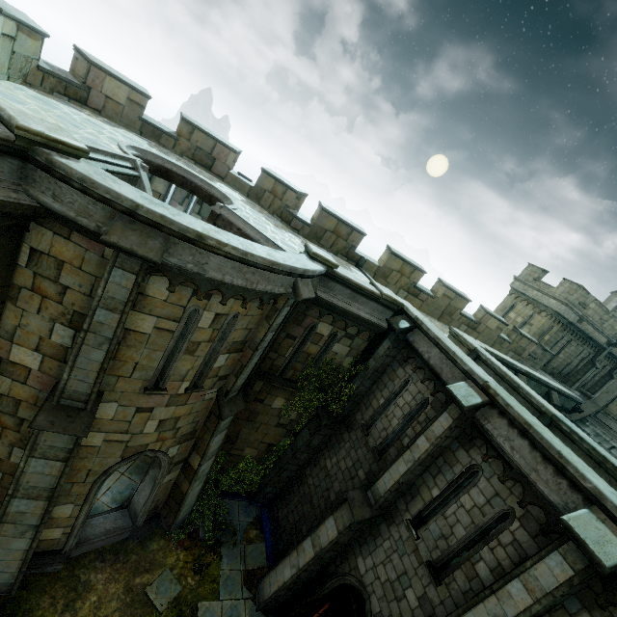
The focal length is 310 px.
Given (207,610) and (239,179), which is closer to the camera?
(207,610)

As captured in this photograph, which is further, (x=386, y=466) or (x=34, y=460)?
(x=386, y=466)

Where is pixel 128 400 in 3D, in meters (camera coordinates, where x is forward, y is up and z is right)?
(7.35, -2.19, -4.28)

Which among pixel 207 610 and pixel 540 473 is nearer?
pixel 540 473

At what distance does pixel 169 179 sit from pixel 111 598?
12.9 m

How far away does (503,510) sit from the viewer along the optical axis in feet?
21.9

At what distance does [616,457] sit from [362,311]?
16.7 meters

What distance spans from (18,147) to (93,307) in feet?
8.57

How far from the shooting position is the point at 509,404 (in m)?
6.97

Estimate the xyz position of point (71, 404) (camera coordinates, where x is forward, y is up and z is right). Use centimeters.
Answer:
(659, -205, -505)

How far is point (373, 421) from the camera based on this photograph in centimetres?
1081

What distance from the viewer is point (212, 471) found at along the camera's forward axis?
12133 mm

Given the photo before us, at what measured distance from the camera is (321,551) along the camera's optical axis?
919 cm

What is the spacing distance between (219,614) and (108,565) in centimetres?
372

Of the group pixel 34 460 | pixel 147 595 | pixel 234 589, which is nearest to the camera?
pixel 34 460

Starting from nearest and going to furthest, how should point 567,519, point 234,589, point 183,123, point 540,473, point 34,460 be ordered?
1. point 567,519
2. point 540,473
3. point 34,460
4. point 234,589
5. point 183,123

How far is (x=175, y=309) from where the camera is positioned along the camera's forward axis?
6.55m

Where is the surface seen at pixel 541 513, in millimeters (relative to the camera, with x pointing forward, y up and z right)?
(6109, -4057, 4611)

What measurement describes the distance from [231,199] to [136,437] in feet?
25.8

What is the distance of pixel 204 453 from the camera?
9.58 m

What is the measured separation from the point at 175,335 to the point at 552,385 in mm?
17747

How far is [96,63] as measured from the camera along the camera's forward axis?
959 centimetres

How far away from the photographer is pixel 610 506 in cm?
512
